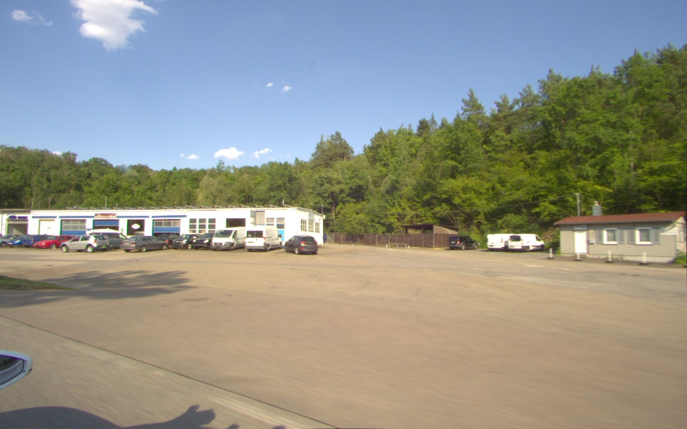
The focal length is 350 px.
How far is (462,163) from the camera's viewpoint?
61277mm

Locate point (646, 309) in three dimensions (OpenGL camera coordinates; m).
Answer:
(8.86, -2.48, -10.29)

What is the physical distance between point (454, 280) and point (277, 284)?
303 inches

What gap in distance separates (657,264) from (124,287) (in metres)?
34.8

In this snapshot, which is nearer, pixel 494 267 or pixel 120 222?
pixel 494 267

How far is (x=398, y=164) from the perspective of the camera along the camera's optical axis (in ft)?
207

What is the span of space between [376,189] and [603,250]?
4614 cm

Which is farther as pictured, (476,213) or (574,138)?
(476,213)

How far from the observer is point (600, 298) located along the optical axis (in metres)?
11.8

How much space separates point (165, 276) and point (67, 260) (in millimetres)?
12745

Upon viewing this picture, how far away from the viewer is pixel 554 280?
56.7 feet

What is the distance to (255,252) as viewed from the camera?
3149cm

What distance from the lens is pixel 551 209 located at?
38.6 m

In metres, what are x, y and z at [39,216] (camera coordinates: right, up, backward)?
(-38.68, 0.60, -44.63)

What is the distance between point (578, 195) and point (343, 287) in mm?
36036

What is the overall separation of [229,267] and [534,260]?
25423mm

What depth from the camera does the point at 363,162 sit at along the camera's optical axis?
237ft

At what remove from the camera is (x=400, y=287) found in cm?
1294

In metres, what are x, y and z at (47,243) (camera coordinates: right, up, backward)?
(-32.04, -2.35, -37.94)

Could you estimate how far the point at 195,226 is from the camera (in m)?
42.5

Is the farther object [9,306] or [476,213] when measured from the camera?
[476,213]

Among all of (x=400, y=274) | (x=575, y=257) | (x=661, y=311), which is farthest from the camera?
(x=575, y=257)

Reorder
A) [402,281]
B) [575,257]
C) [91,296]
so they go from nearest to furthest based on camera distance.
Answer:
[91,296]
[402,281]
[575,257]
